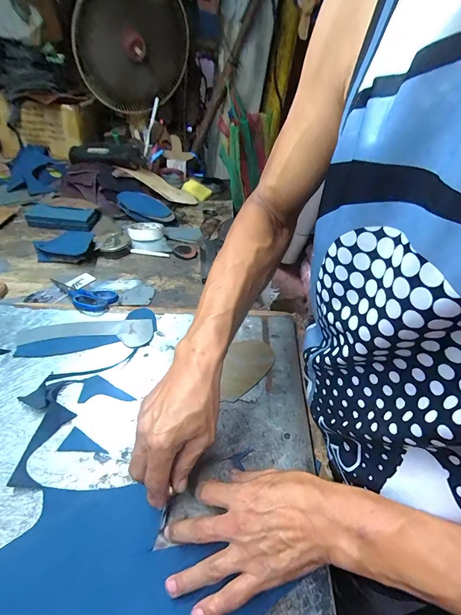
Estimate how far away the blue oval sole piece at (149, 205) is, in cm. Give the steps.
Endpoints: (117, 204), (172, 210)
Physical span ≈ 15.3 cm
Apparent span = √((172 − 117)² + (210 − 204)²) = 55 px
Focal length ≈ 320 px
Distance from the camera = focal length × physical span ÷ apparent span = 320 × 15.3 ÷ 55 = 89.0 cm
